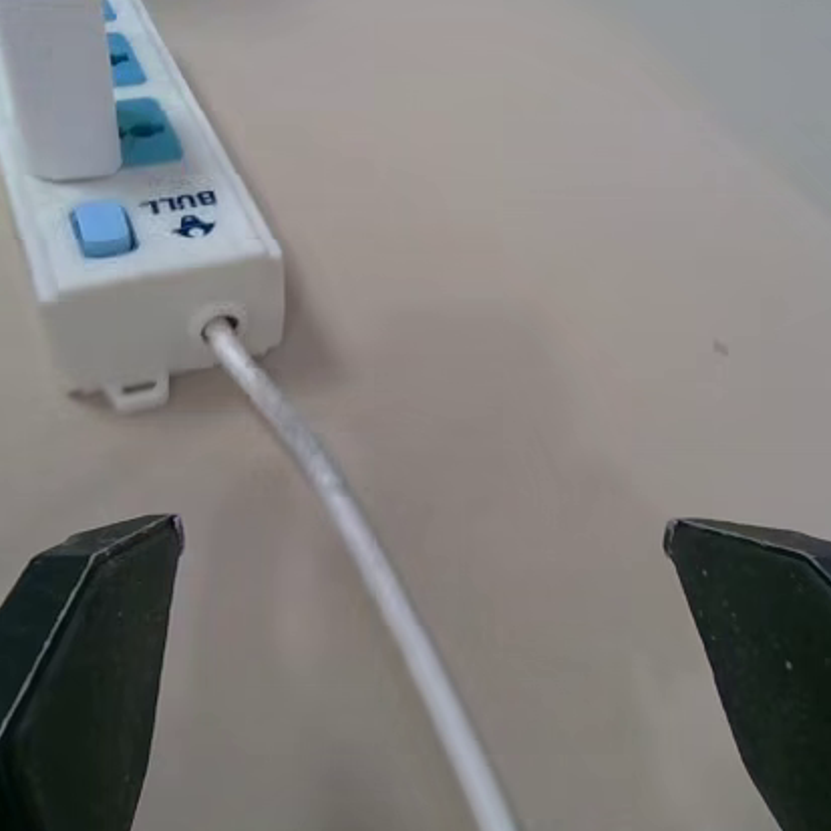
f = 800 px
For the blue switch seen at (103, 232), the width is 1.3 centimetres.
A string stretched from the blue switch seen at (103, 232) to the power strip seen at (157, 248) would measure 1.3 centimetres.
